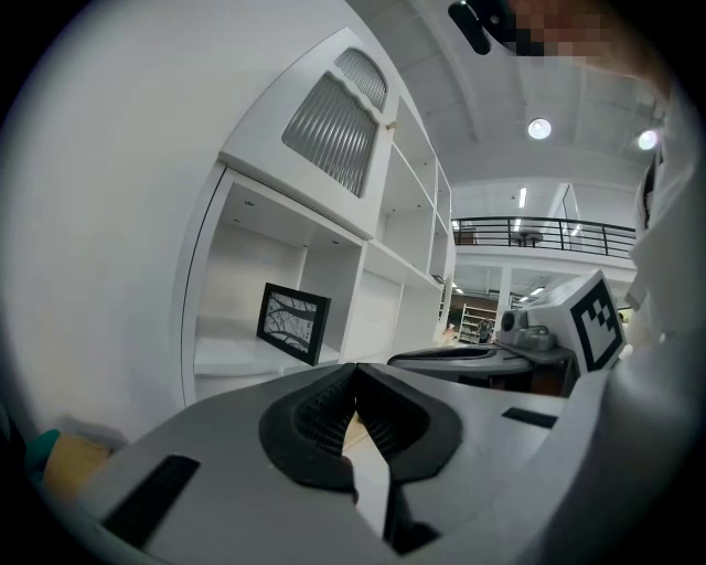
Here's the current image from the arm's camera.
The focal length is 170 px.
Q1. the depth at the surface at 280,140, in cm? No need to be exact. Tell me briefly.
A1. From the viewpoint of this photo, the surface at 280,140 is 18cm away.

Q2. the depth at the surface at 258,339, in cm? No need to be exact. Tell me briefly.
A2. From the viewpoint of this photo, the surface at 258,339 is 30cm away.

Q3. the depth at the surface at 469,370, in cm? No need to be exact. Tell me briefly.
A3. From the viewpoint of this photo, the surface at 469,370 is 9cm away.

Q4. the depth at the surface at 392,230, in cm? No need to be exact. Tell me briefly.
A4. From the viewpoint of this photo, the surface at 392,230 is 77cm away.

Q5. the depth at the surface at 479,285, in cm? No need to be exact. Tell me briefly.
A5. From the viewpoint of this photo, the surface at 479,285 is 477cm away.

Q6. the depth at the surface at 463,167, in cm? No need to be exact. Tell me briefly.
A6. From the viewpoint of this photo, the surface at 463,167 is 196cm away.

